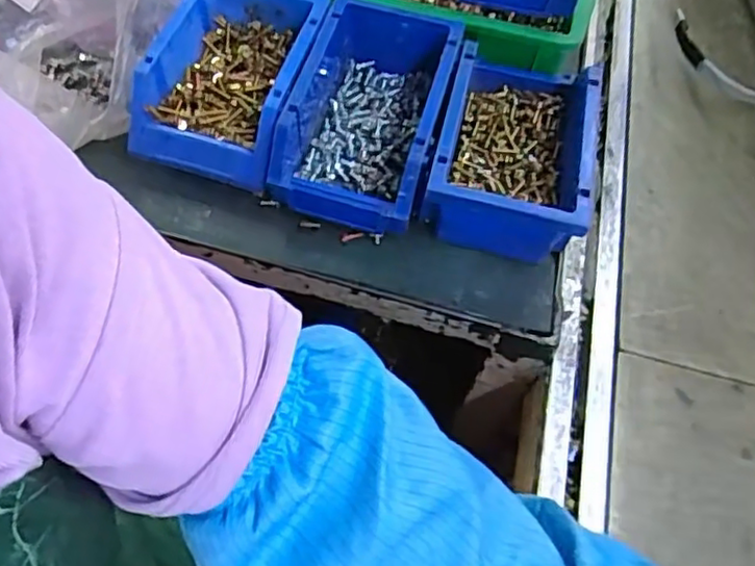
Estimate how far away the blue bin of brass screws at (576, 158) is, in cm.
48.5
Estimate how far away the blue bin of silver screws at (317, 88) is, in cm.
50.0
